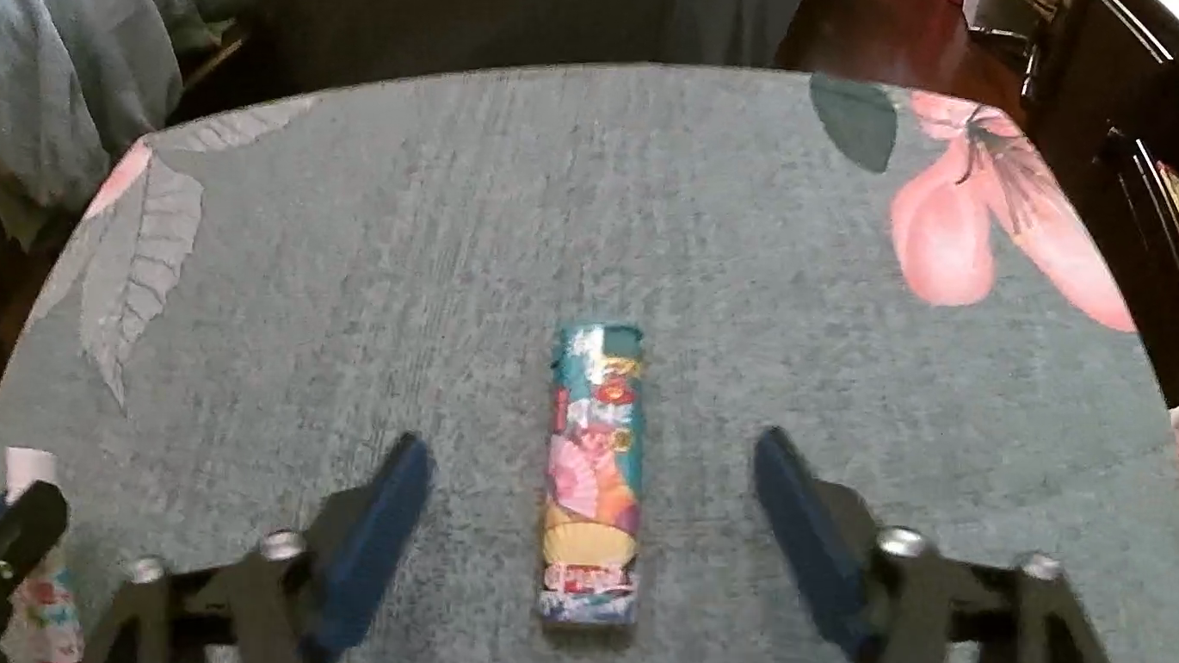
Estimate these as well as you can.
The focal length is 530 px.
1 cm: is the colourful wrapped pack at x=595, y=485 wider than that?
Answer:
Yes.
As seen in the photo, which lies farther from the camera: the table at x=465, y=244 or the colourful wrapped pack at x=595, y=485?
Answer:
The table, it's more distant.
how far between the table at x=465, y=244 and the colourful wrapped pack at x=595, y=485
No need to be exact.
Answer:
Just about 10 cm.
